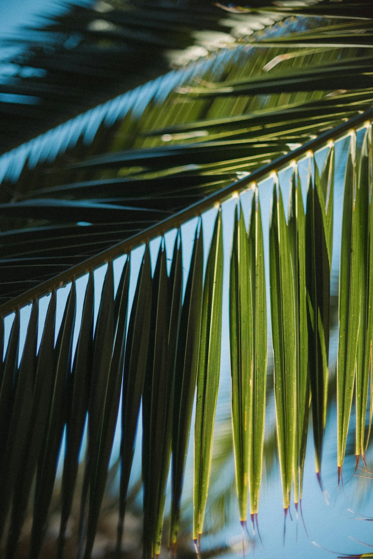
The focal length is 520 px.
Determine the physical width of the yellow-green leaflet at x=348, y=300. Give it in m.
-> 0.020 m
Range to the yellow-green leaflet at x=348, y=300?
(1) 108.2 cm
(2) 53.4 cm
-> 2
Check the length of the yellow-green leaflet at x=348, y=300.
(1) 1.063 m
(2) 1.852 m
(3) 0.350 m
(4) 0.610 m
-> 3
